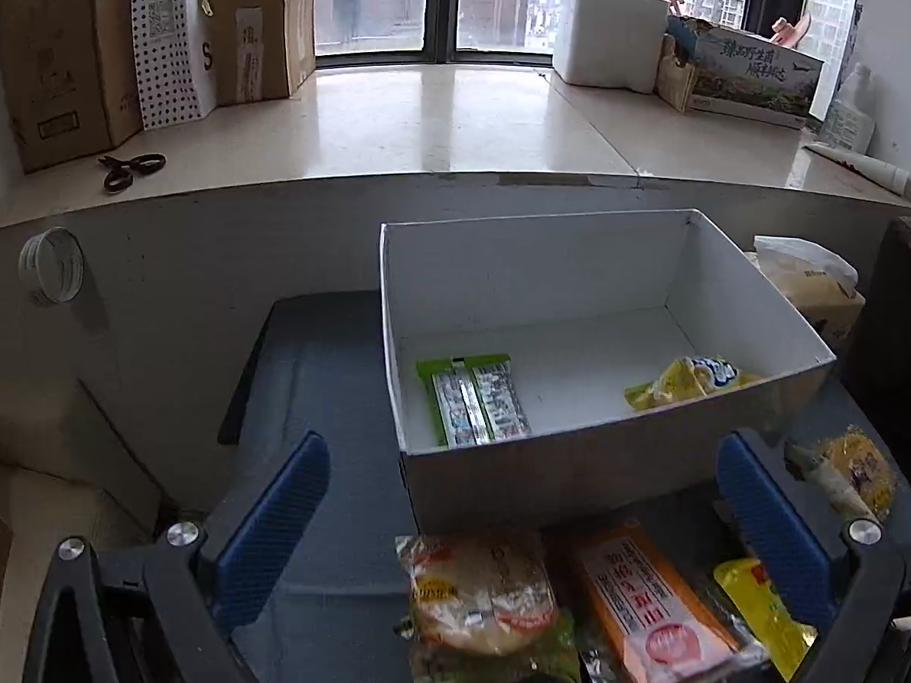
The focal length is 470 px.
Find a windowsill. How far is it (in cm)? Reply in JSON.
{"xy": [503, 123], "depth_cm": 54.5}
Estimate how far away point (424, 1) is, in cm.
77.9
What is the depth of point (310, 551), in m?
0.256
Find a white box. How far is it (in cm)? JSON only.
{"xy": [593, 302], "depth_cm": 45.7}
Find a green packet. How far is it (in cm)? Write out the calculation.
Pixel: (473, 402)
Edge pixels: (429, 406), (514, 390)
Size in the image = √((514 − 429)² + (406 − 390)²) = 86 px
Physical size ≈ 6.8 cm
Depth = focal length × physical size / size in the image = 470 × 6.8 / 86 = 37.2 cm
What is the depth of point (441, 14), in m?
0.782
